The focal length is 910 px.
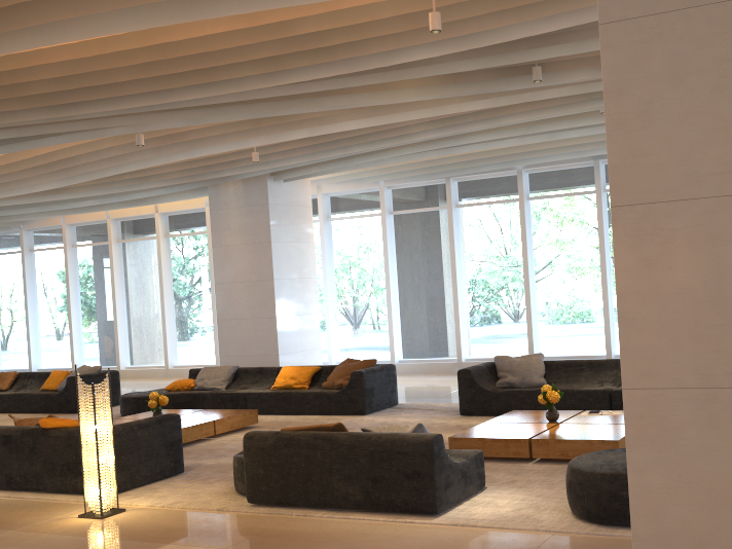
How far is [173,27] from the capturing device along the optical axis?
26.0 feet

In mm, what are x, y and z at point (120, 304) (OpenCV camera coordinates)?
(-5338, 669, 20606)

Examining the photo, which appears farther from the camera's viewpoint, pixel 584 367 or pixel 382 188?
pixel 382 188

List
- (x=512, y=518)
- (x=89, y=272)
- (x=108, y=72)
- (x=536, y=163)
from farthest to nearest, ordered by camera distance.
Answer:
(x=89, y=272) → (x=536, y=163) → (x=108, y=72) → (x=512, y=518)

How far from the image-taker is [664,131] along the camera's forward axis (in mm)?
2956

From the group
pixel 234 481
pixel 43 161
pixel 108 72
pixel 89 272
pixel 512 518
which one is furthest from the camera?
pixel 89 272

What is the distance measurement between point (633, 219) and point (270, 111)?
713cm

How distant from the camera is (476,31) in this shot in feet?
23.2

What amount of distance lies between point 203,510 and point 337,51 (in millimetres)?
3892

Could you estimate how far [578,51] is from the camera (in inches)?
297

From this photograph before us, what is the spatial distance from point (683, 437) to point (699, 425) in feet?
0.23

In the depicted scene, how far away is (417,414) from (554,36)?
5437 mm

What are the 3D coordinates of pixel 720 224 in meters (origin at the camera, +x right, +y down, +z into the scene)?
(1.15, -0.16, 2.87)

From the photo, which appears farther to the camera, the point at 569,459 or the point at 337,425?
the point at 569,459

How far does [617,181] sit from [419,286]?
13827mm

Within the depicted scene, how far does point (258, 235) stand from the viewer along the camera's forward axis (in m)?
15.4

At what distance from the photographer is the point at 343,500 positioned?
670 centimetres

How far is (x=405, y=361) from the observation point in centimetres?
1695

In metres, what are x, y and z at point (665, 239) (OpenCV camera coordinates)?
(1.00, -0.12, 2.96)

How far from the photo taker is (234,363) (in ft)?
51.6

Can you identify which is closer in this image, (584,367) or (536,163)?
(584,367)

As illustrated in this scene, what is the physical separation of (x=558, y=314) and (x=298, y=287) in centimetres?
450

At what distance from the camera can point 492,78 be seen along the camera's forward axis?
8.77 metres
